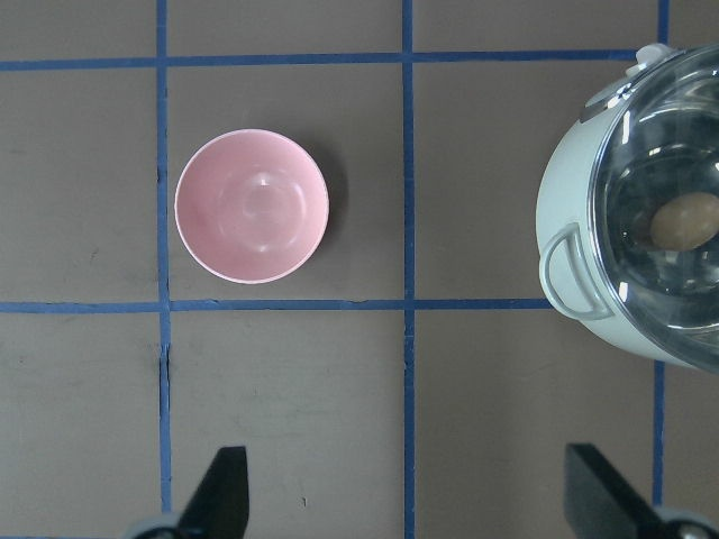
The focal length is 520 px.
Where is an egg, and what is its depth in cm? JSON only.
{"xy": [685, 224], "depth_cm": 44.3}
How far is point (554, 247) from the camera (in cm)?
38.2
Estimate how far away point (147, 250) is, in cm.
51.3
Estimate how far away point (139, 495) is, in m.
0.516
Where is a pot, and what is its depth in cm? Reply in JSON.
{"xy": [627, 201], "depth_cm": 45.0}
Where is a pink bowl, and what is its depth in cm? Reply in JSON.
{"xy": [251, 197], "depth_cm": 50.2}
